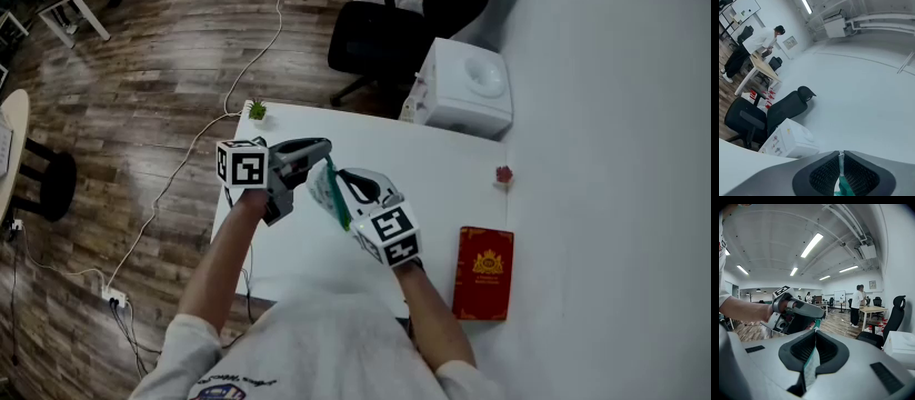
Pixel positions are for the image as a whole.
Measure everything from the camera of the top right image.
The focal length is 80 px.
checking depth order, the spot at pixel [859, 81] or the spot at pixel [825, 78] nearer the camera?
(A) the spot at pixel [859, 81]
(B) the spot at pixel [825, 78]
(A) the spot at pixel [859, 81]
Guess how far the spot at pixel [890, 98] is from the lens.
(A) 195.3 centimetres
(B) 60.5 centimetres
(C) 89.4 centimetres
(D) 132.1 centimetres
(B) 60.5 centimetres
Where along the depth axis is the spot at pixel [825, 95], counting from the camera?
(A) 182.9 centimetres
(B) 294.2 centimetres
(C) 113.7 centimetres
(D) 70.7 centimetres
(C) 113.7 centimetres
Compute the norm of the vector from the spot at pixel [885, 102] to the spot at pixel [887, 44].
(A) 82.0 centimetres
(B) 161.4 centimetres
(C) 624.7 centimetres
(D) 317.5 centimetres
(B) 161.4 centimetres
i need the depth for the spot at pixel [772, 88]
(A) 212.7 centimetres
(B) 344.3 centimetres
(A) 212.7 centimetres
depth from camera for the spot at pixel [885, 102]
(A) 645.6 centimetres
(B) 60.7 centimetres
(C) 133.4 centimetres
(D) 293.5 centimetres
(B) 60.7 centimetres
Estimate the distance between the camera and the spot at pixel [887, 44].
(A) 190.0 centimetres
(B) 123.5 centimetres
(B) 123.5 centimetres
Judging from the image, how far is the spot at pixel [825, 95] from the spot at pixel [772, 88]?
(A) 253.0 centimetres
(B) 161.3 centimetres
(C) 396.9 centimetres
(B) 161.3 centimetres
